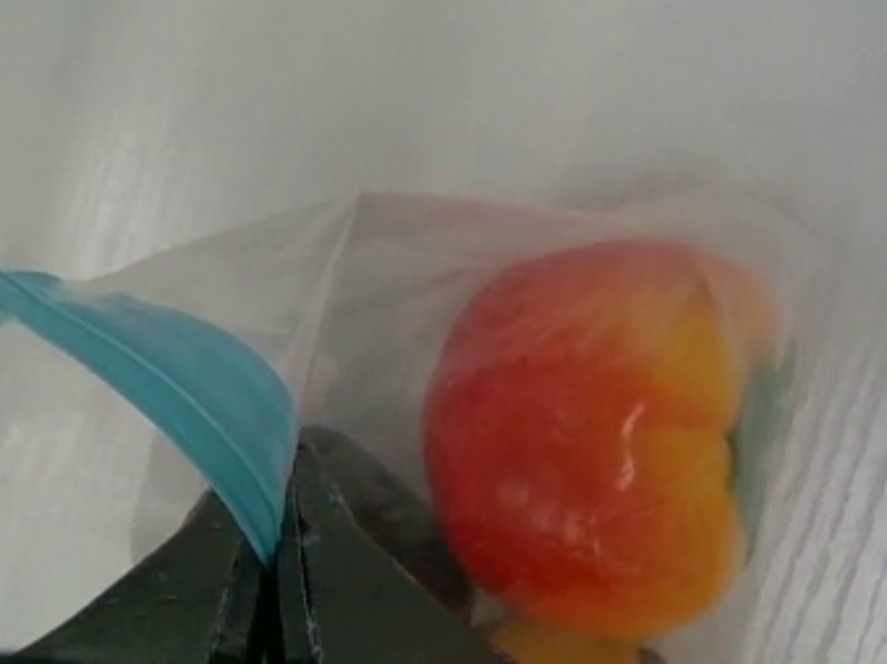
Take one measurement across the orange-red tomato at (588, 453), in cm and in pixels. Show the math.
Physical size: about 8.7 cm
Endpoints: (561, 627), (621, 242)
Size in pixels = sqrt((621 - 561)^2 + (627 - 242)^2) = 390 px
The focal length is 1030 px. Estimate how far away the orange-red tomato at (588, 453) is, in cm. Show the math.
Depth = focal length * physical size / size in pixels = 1030 * 8.7 / 390 = 23.0 cm
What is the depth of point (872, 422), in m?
0.23
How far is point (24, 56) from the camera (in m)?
0.30
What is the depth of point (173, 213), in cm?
28.5
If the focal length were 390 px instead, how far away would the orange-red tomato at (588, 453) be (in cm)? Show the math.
Depth = focal length * physical size / size in pixels = 390 * 8.7 / 390 = 8.7 cm
